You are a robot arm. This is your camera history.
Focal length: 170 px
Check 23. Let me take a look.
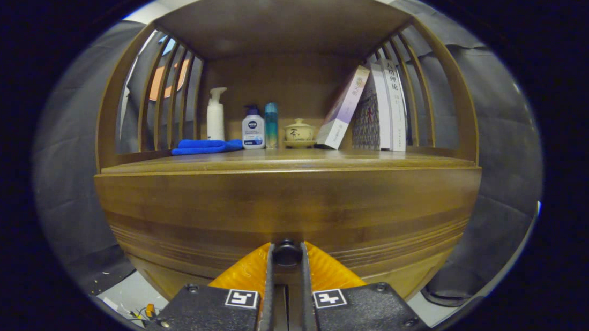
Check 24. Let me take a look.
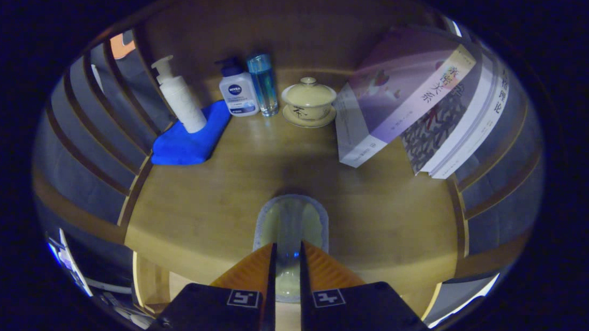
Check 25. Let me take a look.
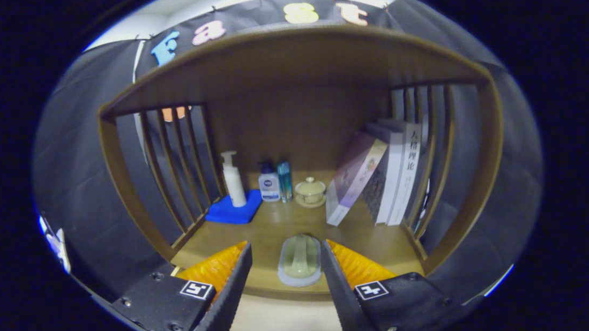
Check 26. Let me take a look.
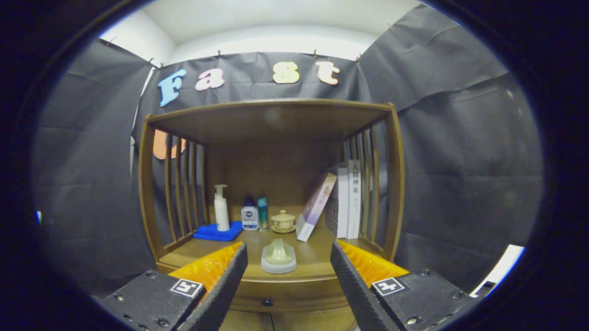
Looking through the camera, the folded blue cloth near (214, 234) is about 45cm away.
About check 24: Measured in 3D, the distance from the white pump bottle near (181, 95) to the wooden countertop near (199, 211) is 21cm.
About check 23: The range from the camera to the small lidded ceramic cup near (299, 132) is 40cm.
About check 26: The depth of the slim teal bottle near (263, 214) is 58cm.
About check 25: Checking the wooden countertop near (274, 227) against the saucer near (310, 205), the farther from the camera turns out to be the saucer.
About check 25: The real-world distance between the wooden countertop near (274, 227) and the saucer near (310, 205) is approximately 12cm.
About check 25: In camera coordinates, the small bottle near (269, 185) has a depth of 49cm.
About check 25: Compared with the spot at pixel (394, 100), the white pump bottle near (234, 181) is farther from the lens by 10cm.
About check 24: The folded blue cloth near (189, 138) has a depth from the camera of 25cm.
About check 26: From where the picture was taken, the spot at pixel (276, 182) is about 62cm away.
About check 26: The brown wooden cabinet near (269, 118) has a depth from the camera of 37cm.
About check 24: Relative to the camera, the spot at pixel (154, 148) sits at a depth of 24cm.
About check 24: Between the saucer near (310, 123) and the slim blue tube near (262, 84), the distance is 10cm.
